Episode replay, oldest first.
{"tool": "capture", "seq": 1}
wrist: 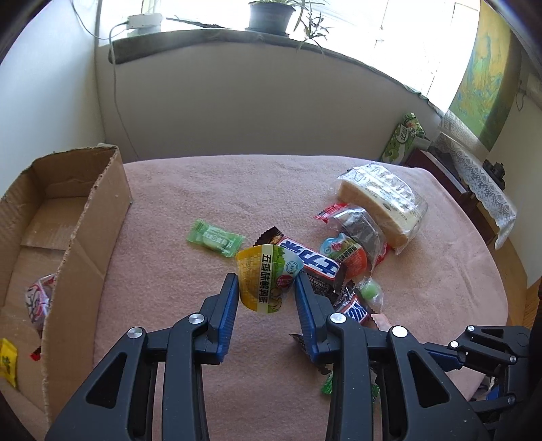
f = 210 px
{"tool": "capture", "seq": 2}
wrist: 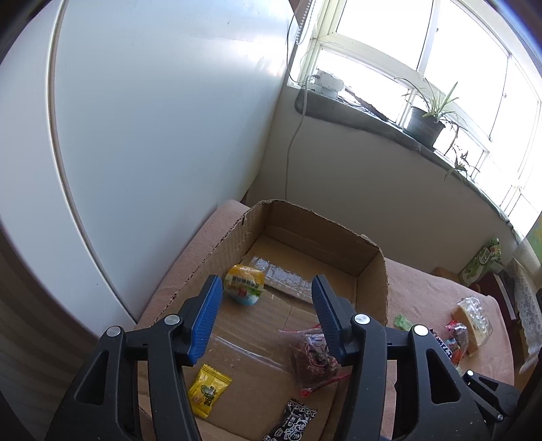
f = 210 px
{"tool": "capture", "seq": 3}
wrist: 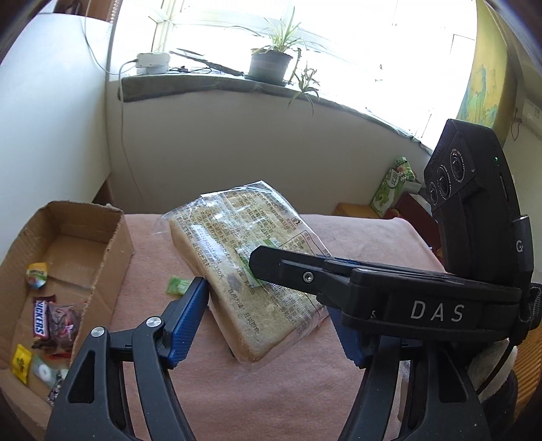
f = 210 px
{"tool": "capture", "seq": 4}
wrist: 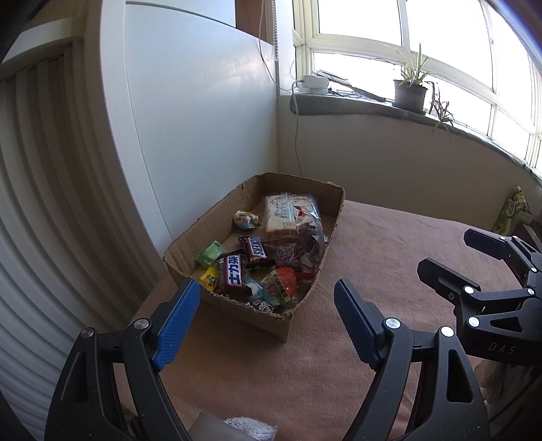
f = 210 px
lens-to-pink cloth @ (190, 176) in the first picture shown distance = 22.4 centimetres.
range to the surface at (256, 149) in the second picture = 52.6 centimetres.
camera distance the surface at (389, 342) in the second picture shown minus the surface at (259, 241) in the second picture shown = -21.8 centimetres.
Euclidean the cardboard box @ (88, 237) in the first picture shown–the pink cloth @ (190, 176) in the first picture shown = 14.1 centimetres.
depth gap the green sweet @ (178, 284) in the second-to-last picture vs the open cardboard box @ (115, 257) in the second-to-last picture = 4.3 centimetres.
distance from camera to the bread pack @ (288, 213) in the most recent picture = 30.8 centimetres.
